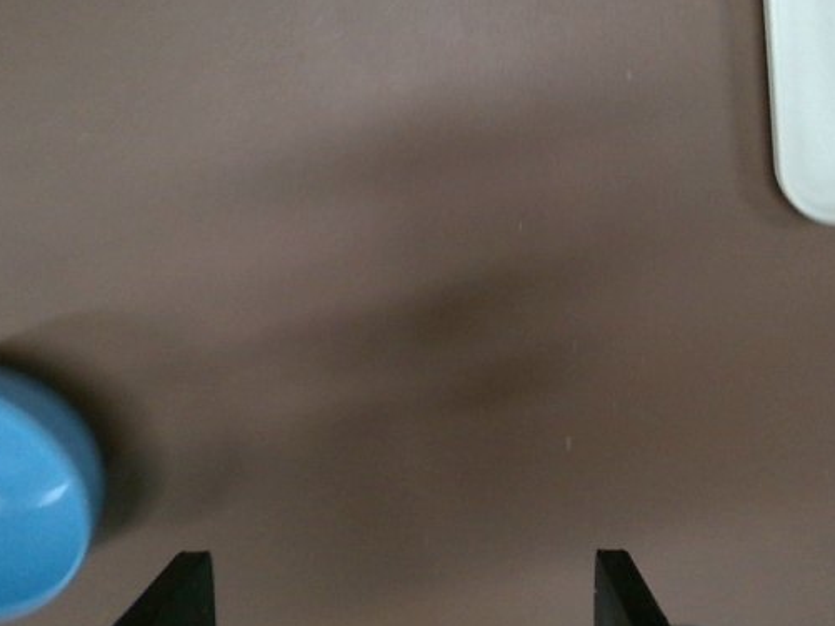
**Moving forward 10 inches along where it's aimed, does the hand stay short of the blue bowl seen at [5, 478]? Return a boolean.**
false

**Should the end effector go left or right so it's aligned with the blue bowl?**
left

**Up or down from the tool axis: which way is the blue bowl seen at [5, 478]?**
down

